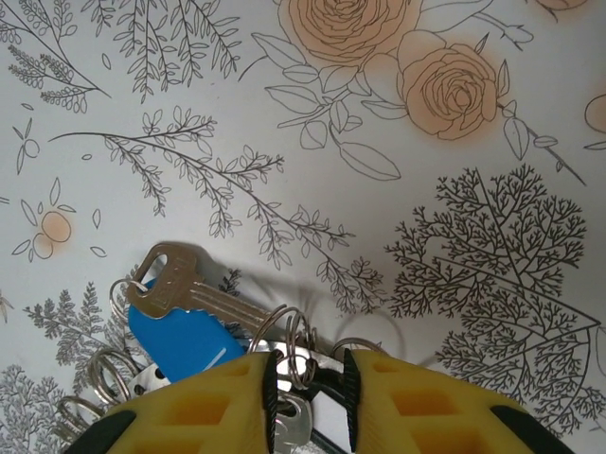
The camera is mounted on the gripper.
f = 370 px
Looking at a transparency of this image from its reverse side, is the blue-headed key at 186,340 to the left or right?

right

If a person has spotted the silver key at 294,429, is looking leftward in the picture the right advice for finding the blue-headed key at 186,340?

yes

